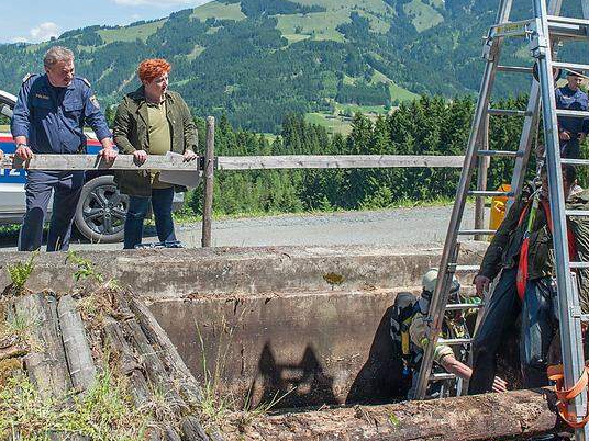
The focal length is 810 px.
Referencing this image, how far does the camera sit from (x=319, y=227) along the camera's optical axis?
13.9m

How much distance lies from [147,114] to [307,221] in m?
7.50

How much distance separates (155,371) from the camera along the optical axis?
418 centimetres

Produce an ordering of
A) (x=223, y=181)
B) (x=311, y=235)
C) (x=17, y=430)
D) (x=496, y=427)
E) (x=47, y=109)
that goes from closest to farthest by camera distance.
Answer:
1. (x=17, y=430)
2. (x=496, y=427)
3. (x=47, y=109)
4. (x=311, y=235)
5. (x=223, y=181)

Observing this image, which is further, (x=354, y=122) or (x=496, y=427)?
(x=354, y=122)

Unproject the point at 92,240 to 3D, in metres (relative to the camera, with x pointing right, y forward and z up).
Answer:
(-2.71, 10.77, -0.27)

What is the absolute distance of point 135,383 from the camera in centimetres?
395

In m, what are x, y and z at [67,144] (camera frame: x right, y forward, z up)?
(-2.01, 7.10, 0.68)

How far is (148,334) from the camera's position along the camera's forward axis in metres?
4.83

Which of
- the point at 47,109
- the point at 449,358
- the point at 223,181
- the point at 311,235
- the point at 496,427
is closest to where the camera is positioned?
the point at 496,427

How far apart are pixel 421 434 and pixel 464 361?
285 centimetres

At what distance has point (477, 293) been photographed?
226 inches

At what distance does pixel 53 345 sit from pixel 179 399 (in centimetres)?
106

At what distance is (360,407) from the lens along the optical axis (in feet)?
12.5

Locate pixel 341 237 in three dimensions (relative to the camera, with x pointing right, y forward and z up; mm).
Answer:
(739, 12820, -270)

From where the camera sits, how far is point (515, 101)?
2208 centimetres

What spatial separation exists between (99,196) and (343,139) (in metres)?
29.2

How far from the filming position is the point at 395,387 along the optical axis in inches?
277

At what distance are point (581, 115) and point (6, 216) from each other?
8395mm

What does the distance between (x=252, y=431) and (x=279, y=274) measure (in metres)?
3.04

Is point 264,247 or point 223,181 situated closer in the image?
point 264,247

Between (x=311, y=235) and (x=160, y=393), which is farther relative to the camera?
(x=311, y=235)

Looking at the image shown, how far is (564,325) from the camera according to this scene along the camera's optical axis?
437 cm
